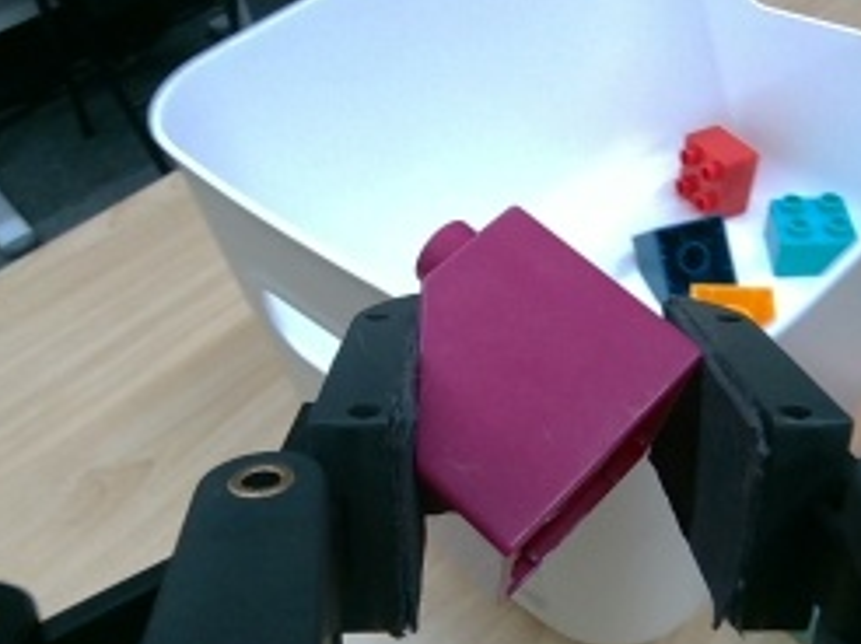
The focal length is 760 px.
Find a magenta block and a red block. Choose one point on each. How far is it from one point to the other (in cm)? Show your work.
Magenta block: at (554, 365), depth: about 9.6 cm
Red block: at (719, 159), depth: about 34.1 cm
Gap across the image: about 13.6 cm
Depth gap = 34.1 - 9.6 = 24.5 cm
Straight-line distance = sqrt(gap across the image^2 + depth gap^2) = sqrt(13.6^2 + 24.5^2) = 28.0 cm
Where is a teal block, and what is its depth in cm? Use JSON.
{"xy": [813, 232], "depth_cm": 32.3}
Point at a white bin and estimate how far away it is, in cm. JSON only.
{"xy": [446, 96], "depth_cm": 28.9}
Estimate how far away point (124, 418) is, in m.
0.331
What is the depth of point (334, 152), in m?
0.260
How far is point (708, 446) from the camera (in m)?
0.096
